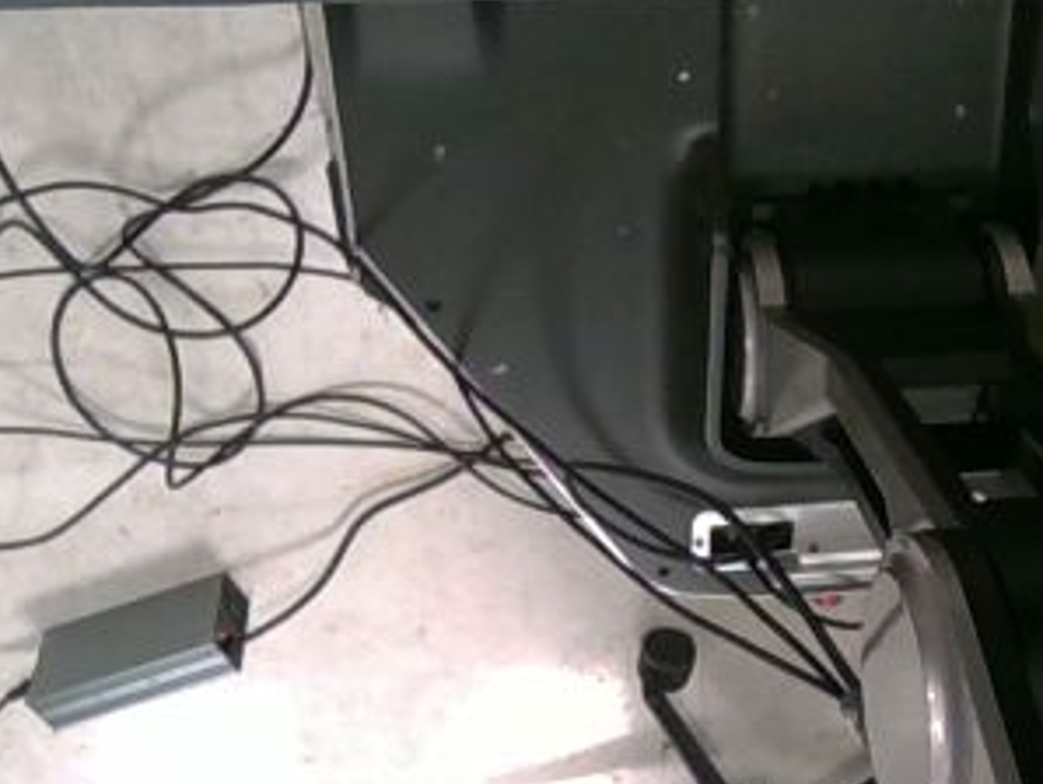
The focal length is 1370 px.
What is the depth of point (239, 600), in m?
1.343
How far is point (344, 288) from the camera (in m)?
1.141
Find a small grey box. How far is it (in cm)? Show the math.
Pixel: (145, 649)
Edges: (30, 685), (247, 615)
Apparent span = √((247 − 30)² + (685 − 615)²) = 228 px
Actual span ≈ 22.0 cm
Distance = focal length × actual span ÷ apparent span = 1370 × 22.0 ÷ 228 = 132.2 cm
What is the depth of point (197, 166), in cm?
105.1
